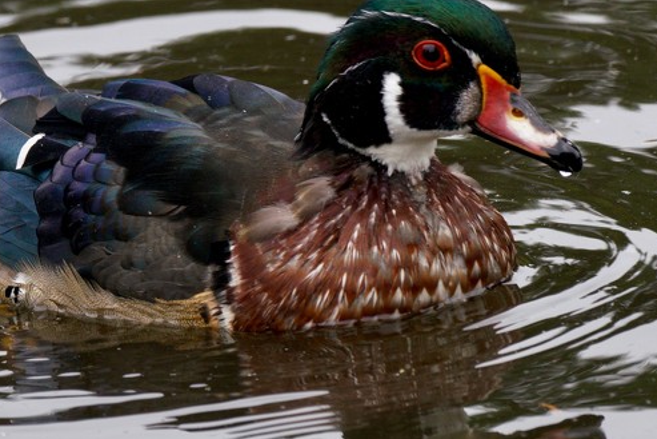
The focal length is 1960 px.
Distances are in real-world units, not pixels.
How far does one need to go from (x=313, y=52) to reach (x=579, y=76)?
1372 mm

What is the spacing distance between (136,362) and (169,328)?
1.38 feet

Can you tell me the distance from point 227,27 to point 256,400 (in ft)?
12.9

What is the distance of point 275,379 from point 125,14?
3.99 metres

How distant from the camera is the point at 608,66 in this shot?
9.39m

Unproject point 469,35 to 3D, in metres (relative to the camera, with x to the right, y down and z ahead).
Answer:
(0.52, -0.67, 7.19)

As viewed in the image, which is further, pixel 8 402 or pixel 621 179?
pixel 621 179

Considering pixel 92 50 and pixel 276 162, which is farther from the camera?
pixel 92 50

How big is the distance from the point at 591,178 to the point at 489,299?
117 centimetres

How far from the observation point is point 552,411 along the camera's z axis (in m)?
6.24

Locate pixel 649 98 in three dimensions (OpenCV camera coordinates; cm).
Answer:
(147, -55, 899)

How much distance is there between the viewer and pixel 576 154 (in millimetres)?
7056

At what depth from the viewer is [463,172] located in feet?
26.2

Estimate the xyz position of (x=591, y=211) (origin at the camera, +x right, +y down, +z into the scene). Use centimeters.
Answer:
(109, -3, 815)

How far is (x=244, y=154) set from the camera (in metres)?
7.58

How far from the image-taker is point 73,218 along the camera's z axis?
7.77 metres

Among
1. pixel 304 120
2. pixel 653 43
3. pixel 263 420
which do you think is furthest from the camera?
pixel 653 43

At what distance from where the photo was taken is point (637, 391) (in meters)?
6.30

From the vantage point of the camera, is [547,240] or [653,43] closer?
[547,240]

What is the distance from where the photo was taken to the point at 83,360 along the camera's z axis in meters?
7.23

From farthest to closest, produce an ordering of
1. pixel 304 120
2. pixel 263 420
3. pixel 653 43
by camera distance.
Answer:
pixel 653 43
pixel 304 120
pixel 263 420

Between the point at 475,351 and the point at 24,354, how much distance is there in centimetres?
170

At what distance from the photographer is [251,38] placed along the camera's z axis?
10.1 m
